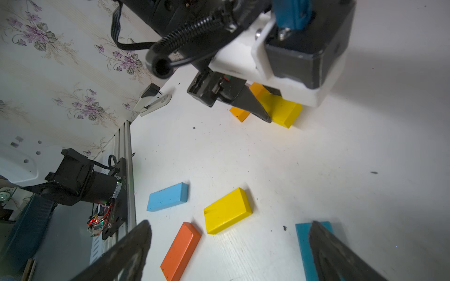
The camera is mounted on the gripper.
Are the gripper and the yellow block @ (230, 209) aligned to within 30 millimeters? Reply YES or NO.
NO
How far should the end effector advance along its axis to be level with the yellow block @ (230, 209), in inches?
3.0 inches
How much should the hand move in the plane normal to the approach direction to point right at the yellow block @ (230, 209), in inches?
right 0.2 inches / down 2.8 inches
